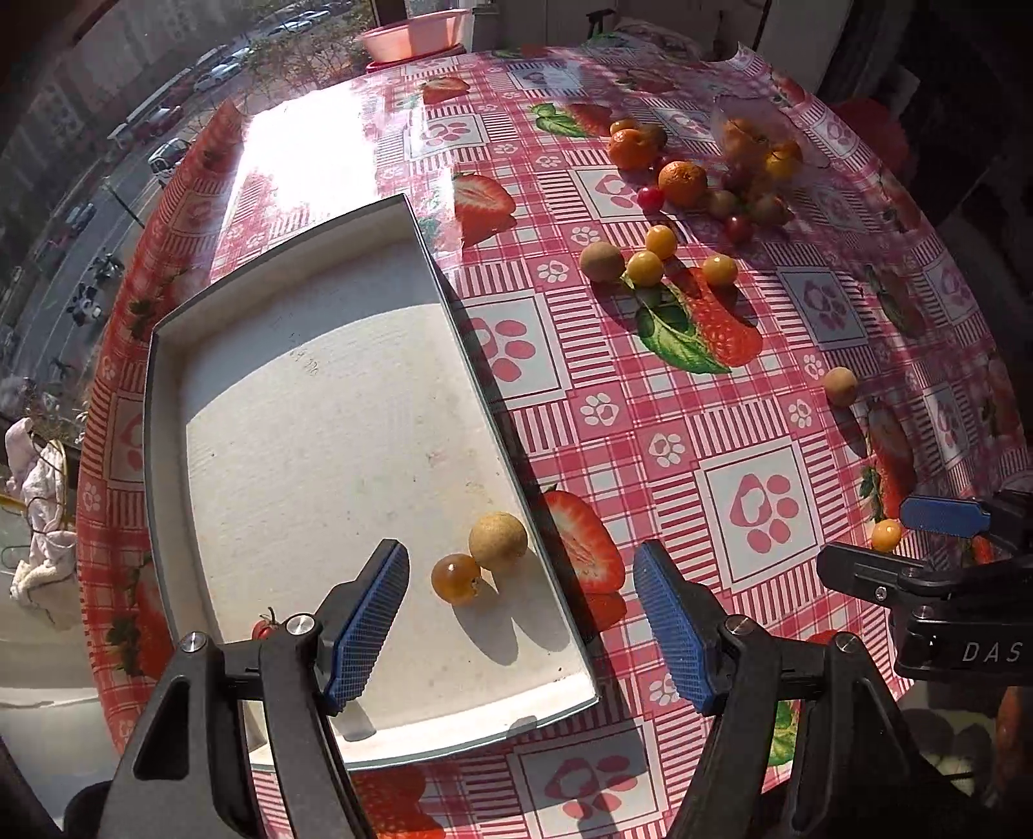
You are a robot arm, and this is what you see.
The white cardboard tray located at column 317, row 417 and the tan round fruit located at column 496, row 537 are twelve centimetres apart.
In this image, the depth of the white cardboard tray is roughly twenty centimetres.
